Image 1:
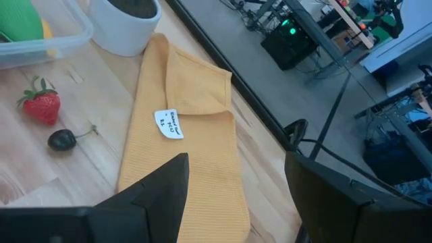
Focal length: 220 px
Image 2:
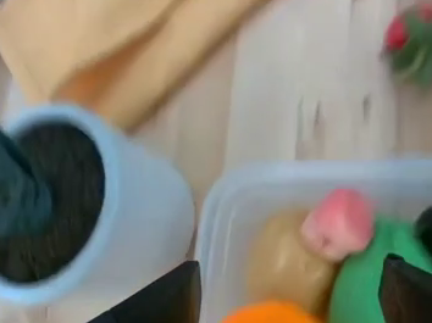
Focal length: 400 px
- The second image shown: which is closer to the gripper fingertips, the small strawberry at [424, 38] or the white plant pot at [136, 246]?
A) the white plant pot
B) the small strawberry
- A
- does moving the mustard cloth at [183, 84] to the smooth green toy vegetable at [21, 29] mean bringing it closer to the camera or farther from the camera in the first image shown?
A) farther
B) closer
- B
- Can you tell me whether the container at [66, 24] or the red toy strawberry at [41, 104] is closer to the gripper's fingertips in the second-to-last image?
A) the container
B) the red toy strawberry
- B
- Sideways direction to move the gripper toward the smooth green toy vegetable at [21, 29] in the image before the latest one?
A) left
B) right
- A
